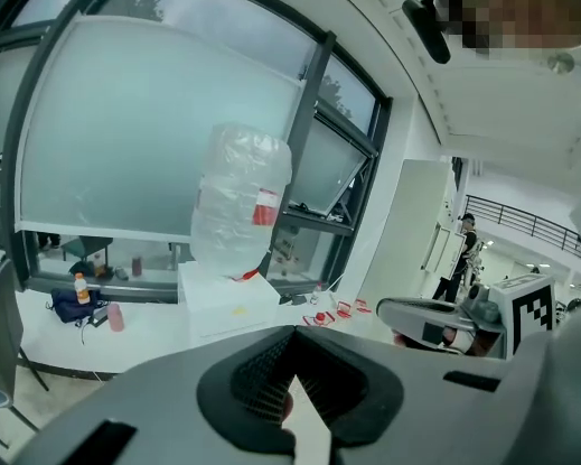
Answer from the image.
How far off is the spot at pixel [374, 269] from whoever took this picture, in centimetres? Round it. 140 centimetres
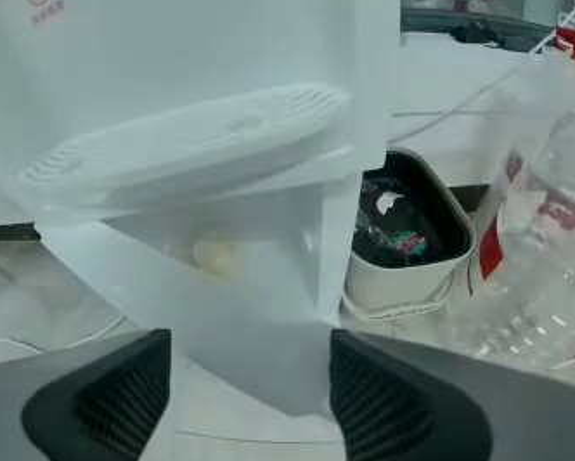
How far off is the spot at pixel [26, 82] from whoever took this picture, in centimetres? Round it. 10 centimetres
